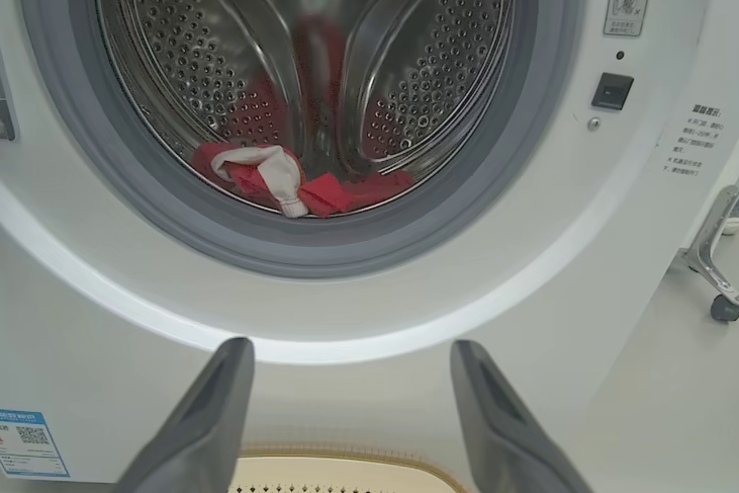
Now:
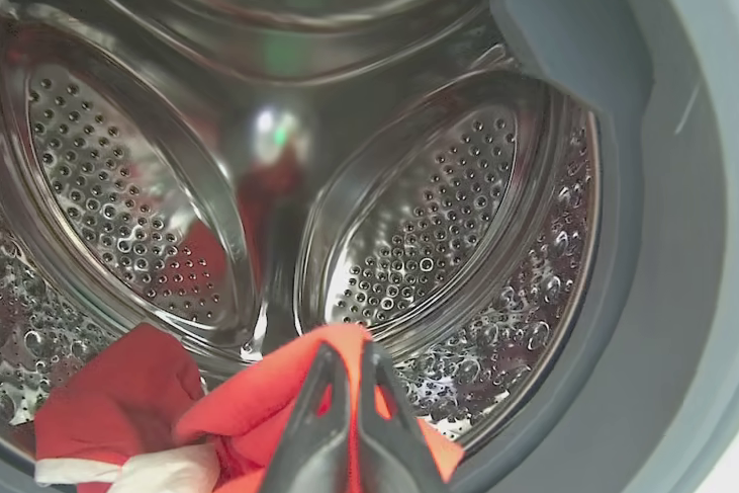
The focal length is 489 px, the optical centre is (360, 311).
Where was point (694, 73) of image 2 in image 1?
out of view
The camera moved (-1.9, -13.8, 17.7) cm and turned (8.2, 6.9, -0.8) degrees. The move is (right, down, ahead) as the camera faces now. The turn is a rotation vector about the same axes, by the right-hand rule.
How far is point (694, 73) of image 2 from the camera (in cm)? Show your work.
Same point in image 1: out of view, so can't triangulate
Depth ≈ 8.4 cm
